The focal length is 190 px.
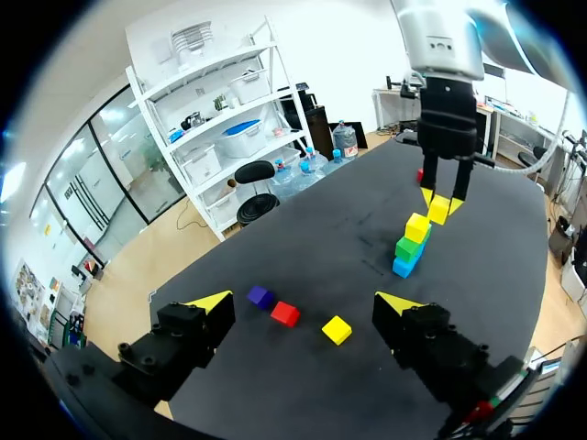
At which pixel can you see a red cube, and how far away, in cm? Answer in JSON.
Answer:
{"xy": [285, 314], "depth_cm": 27.3}

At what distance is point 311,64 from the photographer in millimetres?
1613

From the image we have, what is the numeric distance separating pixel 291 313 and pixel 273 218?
277 mm

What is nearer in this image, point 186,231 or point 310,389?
point 310,389

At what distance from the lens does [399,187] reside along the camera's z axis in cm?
45.8

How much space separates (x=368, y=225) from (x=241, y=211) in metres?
1.065

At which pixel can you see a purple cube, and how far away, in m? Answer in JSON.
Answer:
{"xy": [261, 295], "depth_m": 0.309}

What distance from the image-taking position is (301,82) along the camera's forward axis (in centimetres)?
165.0

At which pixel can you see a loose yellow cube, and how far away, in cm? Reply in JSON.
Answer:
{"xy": [337, 328], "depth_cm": 23.7}

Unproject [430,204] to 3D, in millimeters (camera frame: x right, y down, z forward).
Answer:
(194, -29, 247)

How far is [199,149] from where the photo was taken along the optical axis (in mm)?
1322

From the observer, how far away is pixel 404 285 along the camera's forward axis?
0.916 ft

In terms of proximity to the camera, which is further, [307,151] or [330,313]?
[307,151]

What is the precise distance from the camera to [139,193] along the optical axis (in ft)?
7.615

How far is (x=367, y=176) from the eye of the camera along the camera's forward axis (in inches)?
20.80

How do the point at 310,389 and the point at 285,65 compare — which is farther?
the point at 285,65

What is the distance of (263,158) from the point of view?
5.743 feet

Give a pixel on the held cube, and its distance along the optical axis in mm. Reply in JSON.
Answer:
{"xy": [439, 209], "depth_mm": 232}

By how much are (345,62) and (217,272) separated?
260.5cm

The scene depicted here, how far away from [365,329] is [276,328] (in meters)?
0.144

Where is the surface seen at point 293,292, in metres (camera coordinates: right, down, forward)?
(-0.016, 0.123, 0.331)
